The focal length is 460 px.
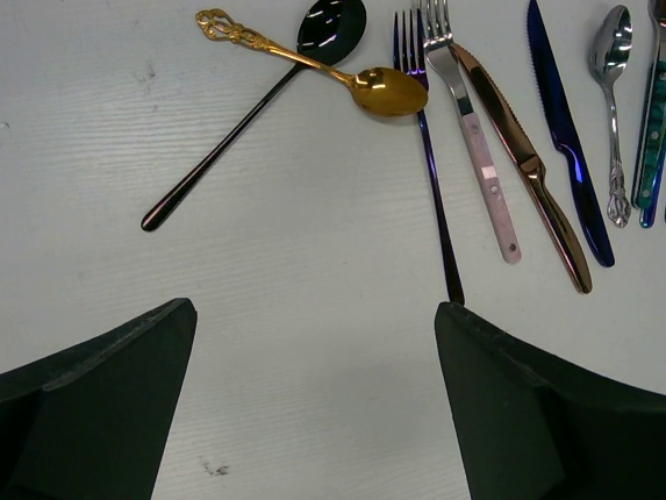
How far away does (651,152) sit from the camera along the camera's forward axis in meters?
0.356

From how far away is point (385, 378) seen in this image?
330mm

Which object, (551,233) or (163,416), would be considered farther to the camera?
(551,233)

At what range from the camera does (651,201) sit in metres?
0.362

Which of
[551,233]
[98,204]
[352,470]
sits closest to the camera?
[98,204]

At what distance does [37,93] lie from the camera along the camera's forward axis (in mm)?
287

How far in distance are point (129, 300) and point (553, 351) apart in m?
0.316

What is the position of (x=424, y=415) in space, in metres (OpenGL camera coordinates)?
(0.068, -0.123, -0.335)

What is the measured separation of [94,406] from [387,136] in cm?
27.7

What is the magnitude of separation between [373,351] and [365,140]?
15.2 cm

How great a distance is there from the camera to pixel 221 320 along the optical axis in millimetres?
310

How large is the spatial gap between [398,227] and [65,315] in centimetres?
23.2

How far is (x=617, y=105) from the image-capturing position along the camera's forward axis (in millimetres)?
358

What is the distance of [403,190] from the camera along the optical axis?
0.329 metres

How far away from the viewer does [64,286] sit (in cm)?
29.2

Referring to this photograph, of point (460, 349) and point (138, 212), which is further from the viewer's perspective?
point (138, 212)

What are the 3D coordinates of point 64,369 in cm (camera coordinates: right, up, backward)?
(-5.2, -2.3, -8.6)

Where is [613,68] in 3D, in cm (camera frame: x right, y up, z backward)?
(21.2, 13.8, -34.3)

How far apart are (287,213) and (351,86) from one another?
9.8 centimetres

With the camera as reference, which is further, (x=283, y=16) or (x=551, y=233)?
(x=551, y=233)

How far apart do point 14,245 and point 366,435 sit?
270 millimetres

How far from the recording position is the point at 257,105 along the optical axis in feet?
1.014

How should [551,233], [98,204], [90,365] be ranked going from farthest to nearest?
[551,233] → [98,204] → [90,365]
